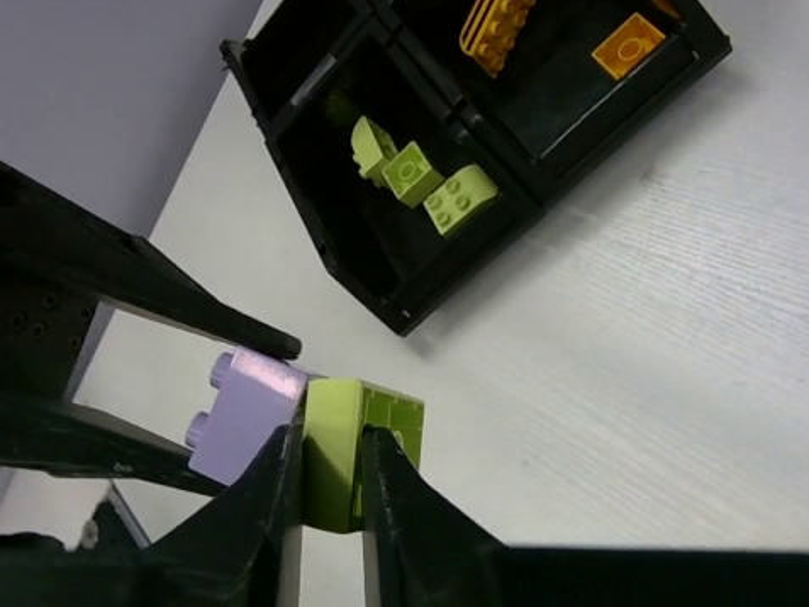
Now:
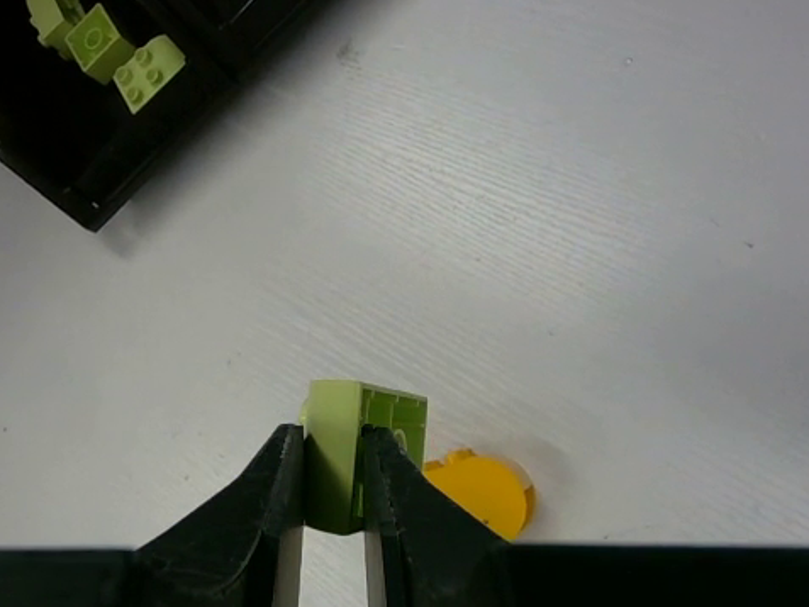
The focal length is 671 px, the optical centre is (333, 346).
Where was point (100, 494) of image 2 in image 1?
hidden
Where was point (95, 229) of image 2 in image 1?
[404, 335]
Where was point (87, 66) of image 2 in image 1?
[401, 194]
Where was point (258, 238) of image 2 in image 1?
[557, 347]
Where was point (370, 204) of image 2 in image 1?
[676, 320]
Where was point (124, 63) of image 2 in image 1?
[434, 191]
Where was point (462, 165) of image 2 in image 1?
[781, 284]
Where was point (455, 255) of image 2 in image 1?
[774, 374]
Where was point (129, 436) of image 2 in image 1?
hidden
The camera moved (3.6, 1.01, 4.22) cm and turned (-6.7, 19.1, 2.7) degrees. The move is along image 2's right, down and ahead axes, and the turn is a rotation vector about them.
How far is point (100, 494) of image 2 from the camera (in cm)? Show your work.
In image 1: hidden, so can't triangulate
Estimated depth: about 39.0 cm
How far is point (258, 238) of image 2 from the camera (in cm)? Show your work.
In image 1: (557, 347)
Lens distortion: small
Corrected for the turn = (557, 347) rotated by (6.7, -19.1, -2.7) degrees = (324, 265)
Shift in x = 324 - 258 = 66 px
Pixels from centre = 324 - 333 = -9 px
Depth = (focal length * move right - pixels from centre * move ahead) / shift = (671 * 3.6 - (-9) * 4.22) / 66 = (2415.6 - (-37.98)) / 66 = 2453.58 / 66 = 37.2 cm
